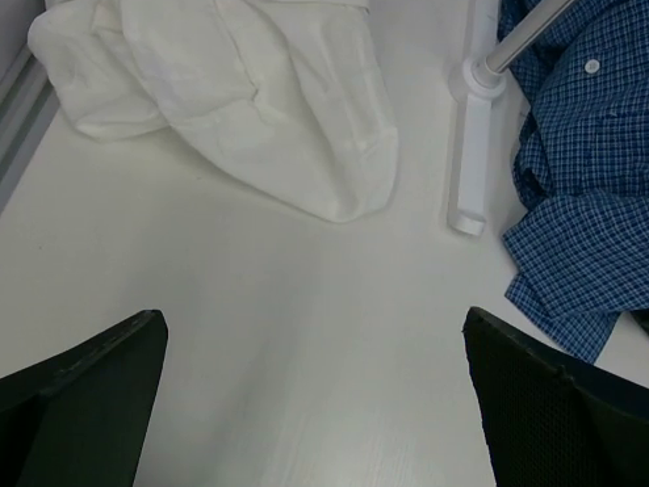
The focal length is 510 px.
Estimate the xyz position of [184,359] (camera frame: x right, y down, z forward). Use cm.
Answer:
(-11.3, 9.4, 40.9)

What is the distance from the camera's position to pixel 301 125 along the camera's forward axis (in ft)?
1.66

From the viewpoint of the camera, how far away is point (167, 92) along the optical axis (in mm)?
446

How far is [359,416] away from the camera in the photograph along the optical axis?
433mm

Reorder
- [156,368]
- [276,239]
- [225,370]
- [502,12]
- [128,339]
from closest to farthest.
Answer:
1. [128,339]
2. [156,368]
3. [225,370]
4. [276,239]
5. [502,12]

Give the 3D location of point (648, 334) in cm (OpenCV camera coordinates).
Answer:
(33.7, 9.5, 53.9)

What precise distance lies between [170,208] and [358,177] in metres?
0.17

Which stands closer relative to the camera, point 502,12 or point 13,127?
point 13,127

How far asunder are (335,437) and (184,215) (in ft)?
0.75

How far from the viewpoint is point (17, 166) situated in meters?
0.42

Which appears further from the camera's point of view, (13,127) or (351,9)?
(351,9)

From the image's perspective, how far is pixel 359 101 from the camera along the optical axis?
0.47 m

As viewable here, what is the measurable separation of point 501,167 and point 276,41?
0.27 m

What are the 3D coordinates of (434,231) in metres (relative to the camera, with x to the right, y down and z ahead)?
(0.107, -0.011, 0.510)

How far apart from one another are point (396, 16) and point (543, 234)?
0.29 meters

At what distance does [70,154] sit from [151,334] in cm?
36.0

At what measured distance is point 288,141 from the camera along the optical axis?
496 mm

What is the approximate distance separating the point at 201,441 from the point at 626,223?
39.0 cm

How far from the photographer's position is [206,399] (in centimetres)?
40.4

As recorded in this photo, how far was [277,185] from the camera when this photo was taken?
0.48 metres

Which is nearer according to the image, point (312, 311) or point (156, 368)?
point (156, 368)

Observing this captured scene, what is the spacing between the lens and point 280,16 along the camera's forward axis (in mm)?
476

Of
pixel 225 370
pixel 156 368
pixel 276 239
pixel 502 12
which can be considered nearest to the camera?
pixel 156 368
